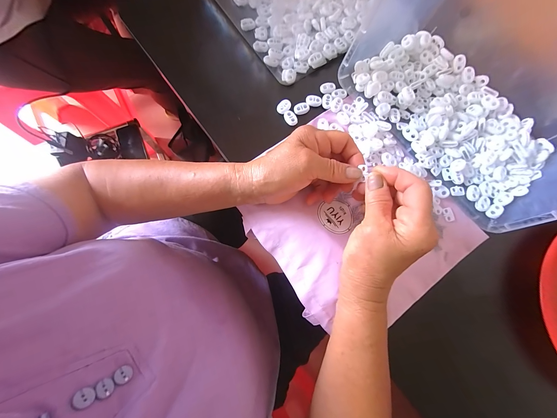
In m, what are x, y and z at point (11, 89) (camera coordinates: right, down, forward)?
(-0.691, -0.309, 0.606)

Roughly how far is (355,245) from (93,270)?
23.4 cm

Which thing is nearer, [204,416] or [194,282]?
[204,416]

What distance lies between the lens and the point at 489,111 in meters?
0.320

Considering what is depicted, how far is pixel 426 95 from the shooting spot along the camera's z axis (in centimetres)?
34.2

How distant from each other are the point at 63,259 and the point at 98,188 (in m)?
0.112

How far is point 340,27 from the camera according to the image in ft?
1.160

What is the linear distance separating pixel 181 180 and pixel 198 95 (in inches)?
5.83

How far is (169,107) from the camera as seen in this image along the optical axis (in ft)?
2.965

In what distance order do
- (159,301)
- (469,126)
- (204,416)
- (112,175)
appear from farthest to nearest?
(469,126)
(112,175)
(159,301)
(204,416)

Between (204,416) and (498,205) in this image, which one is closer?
(204,416)

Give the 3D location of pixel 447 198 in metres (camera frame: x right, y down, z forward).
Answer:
(0.223, -0.014, 0.311)

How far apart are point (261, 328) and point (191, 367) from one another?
0.176 m

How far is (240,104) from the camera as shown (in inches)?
13.33

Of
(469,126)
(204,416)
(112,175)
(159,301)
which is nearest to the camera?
(204,416)

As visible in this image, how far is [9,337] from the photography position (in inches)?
5.88

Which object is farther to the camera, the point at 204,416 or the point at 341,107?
the point at 341,107

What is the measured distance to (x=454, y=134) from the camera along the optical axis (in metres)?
0.320

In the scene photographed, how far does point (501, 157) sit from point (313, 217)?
10.21 inches

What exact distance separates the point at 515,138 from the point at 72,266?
20.45 inches

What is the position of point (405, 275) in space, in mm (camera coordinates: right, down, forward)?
(160, 84, 295)

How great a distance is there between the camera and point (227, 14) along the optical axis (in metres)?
0.349

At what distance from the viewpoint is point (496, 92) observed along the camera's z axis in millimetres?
321
